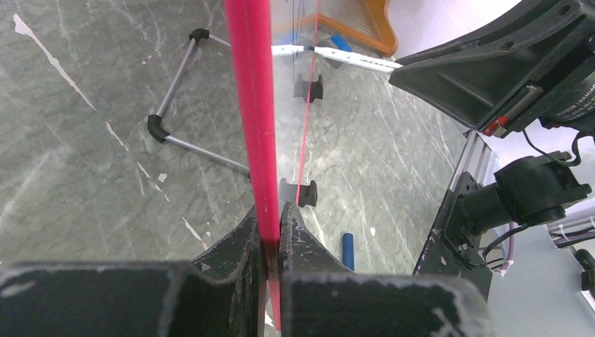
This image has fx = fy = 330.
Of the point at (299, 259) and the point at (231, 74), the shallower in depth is the point at (299, 259).
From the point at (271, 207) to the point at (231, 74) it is 306 millimeters.
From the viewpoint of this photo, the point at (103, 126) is 254 millimeters away.
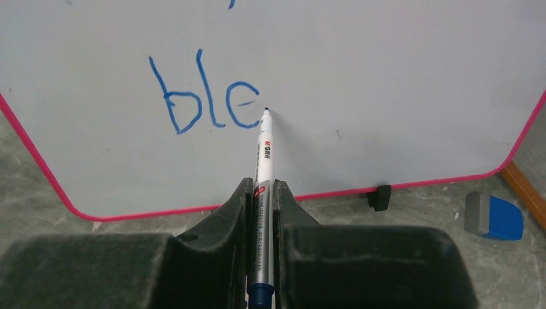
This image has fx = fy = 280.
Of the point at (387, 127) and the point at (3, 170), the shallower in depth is the point at (387, 127).
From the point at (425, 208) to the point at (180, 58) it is 288 millimeters.
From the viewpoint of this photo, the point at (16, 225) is 257 millimeters away.
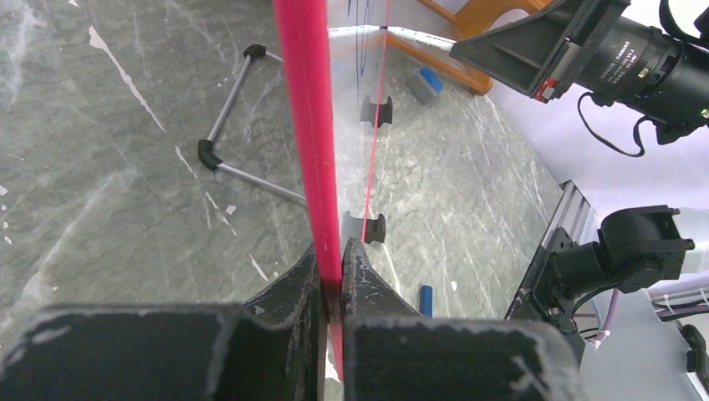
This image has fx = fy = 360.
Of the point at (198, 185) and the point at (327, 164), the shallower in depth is the point at (327, 164).
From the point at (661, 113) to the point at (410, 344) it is 364 millimeters.
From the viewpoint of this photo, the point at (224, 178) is 285 millimeters away.
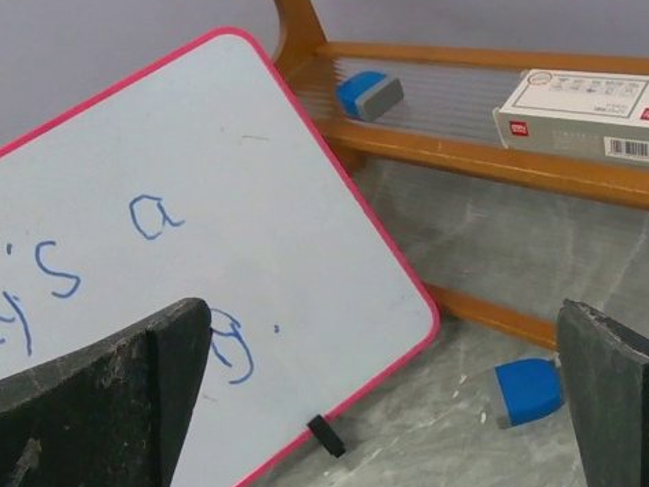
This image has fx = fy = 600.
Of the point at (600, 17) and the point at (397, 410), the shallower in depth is the point at (397, 410).
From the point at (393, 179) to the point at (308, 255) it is 262 millimeters.
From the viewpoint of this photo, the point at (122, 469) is 112 millimeters away.
